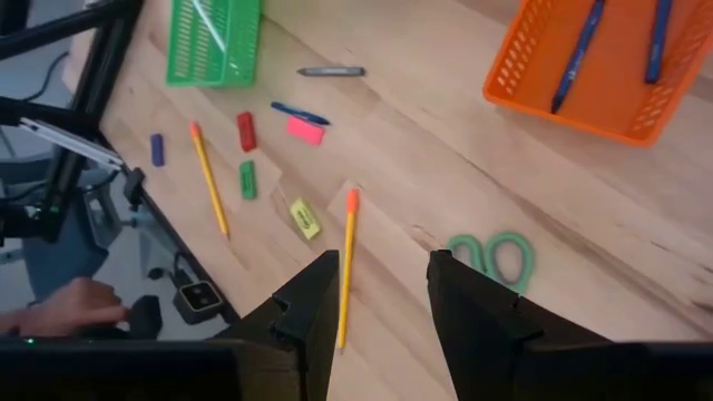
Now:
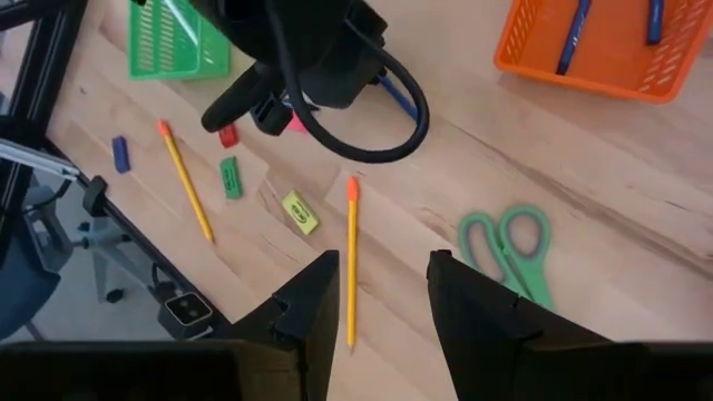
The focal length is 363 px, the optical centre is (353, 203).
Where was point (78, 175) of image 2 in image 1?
[122, 165]
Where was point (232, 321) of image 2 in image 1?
[239, 313]
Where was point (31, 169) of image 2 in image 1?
[85, 158]
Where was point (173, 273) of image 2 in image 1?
[192, 262]
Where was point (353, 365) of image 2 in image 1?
[341, 367]
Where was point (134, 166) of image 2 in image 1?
[167, 161]
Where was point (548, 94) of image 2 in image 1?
[543, 125]
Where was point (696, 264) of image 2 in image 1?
[679, 310]
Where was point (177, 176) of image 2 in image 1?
[202, 174]
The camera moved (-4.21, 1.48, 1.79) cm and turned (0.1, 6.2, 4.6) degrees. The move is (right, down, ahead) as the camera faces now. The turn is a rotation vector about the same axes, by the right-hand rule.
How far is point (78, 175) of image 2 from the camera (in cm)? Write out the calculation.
Match in image 1: (122, 165)
Lens distortion: small
Corrected for the turn = (122, 165) rotated by (-0.1, -6.2, -4.6) degrees = (60, 184)
Shift in x = 60 - 78 = -18 px
Pixels from centre = 60 - 353 = -293 px
Depth = (focal length × move right - pixels from centre × move ahead) / shift = (363 × (-4.21) - (-293) × 1.79) / (-18) = (-1528.23 - (-524.47)) / (-18) = -1003.76 / (-18) = 55.8 cm
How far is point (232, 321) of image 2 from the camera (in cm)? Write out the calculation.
Match in image 1: (239, 313)
Lens distortion: small
Corrected for the turn = (239, 313) rotated by (-0.1, -6.2, -4.6) degrees = (204, 329)
Shift in x = 204 - 232 = -28 px
Pixels from centre = 204 - 353 = -149 px
Depth = (focal length × move right - pixels from centre × move ahead) / shift = (363 × (-4.21) - (-149) × 1.79) / (-28) = (-1528.23 - (-266.71)) / (-28) = -1261.52 / (-28) = 45.1 cm
